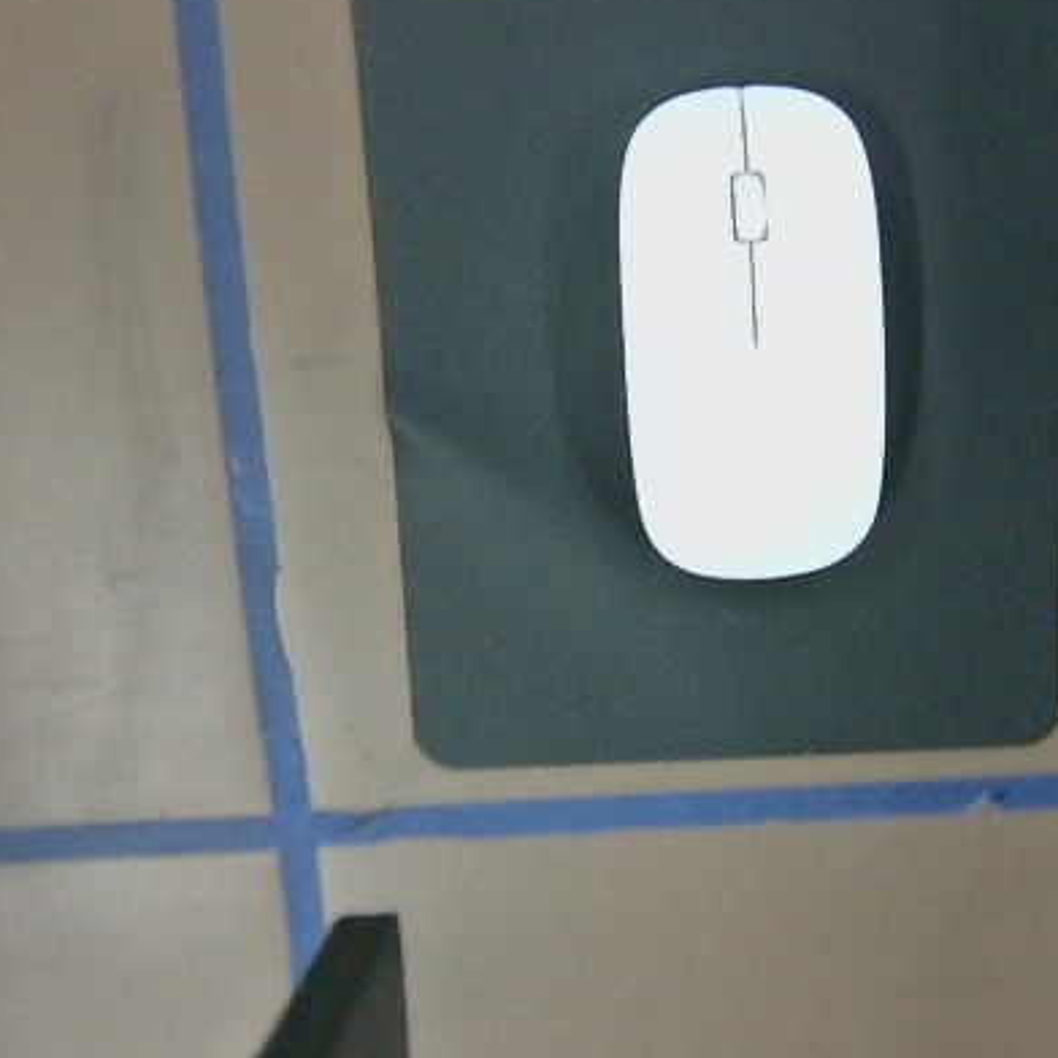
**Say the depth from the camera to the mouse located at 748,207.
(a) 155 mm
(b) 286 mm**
(b)

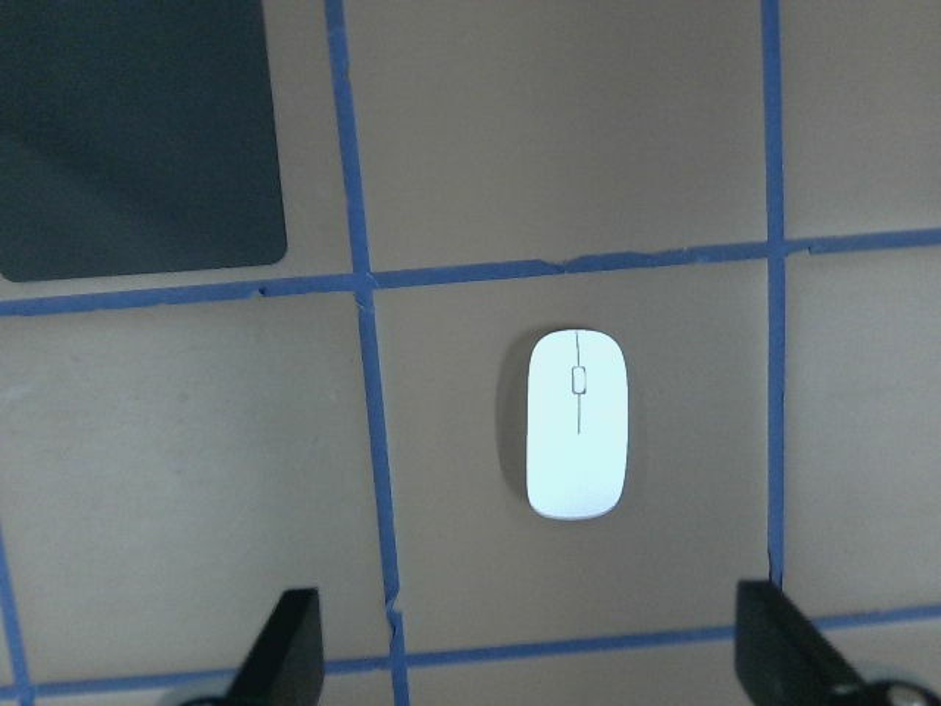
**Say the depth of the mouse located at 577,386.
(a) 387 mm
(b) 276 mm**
(a)

